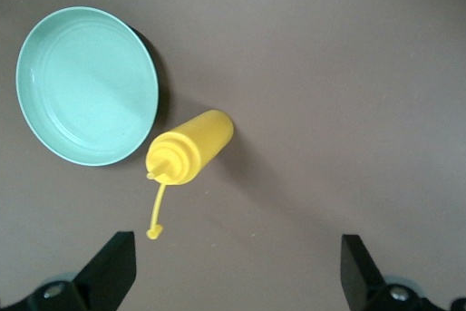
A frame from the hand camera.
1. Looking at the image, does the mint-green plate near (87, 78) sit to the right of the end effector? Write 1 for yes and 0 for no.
0
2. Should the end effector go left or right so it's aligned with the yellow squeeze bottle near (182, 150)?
Left
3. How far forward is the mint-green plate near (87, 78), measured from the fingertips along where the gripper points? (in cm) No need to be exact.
Roughly 30 cm
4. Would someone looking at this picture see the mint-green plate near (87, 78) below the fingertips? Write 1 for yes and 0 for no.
0
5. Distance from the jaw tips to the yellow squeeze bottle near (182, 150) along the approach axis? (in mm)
Roughly 134 mm
